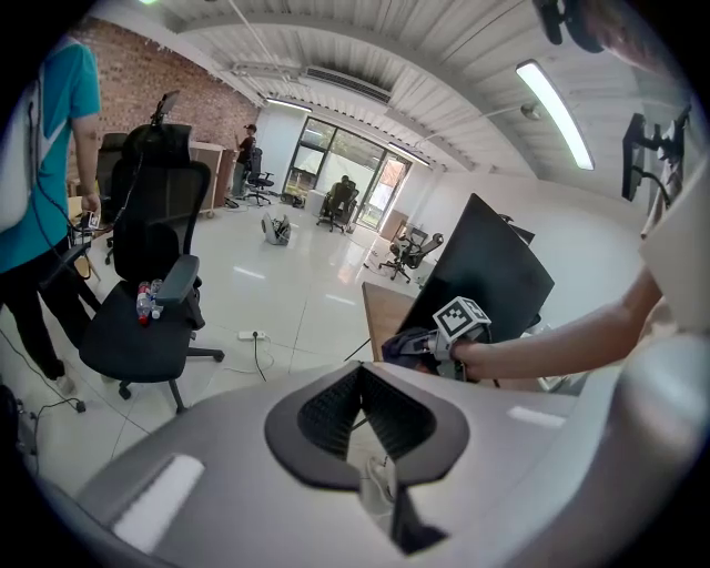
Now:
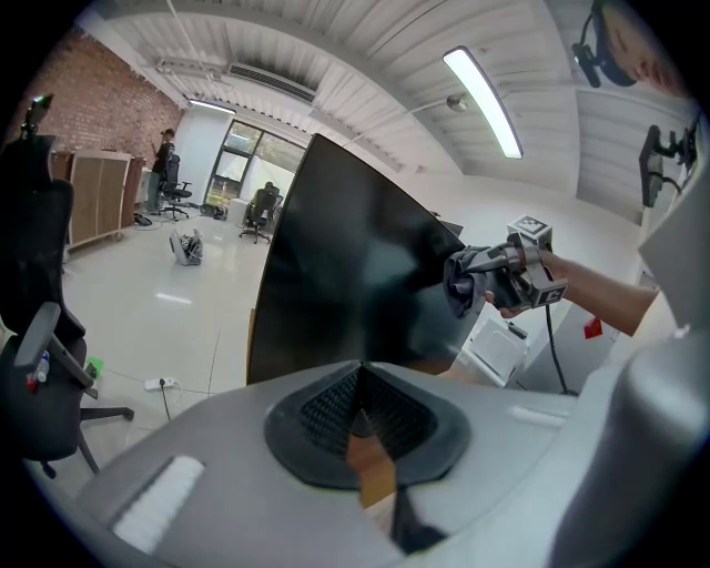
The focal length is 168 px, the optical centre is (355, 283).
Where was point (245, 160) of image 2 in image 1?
[321, 154]
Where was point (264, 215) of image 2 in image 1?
[341, 207]
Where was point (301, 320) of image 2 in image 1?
[448, 277]
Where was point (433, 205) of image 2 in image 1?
[505, 209]
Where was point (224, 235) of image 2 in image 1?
[301, 222]
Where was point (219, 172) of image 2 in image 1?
[296, 165]
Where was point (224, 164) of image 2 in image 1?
[301, 158]
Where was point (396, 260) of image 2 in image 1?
[491, 255]
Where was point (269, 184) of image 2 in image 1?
[345, 178]
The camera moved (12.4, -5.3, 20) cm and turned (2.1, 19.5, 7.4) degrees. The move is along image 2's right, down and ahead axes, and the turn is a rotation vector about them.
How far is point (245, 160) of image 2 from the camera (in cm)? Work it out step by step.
In image 1: (321, 154)
Lens distortion: too large to triangulate
Estimated depth ≈ 324.1 cm
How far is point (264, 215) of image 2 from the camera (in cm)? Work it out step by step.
In image 1: (341, 207)
Lens distortion: too large to triangulate
Estimated depth ≈ 271.4 cm
